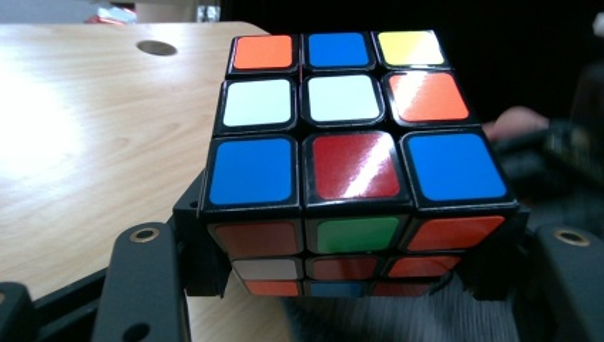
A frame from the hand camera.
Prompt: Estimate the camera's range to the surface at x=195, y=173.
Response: Around 250 mm.

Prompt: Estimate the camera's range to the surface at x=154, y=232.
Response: Around 73 mm.

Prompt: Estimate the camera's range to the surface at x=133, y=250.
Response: Around 67 mm.

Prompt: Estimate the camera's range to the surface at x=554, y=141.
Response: Around 134 mm.

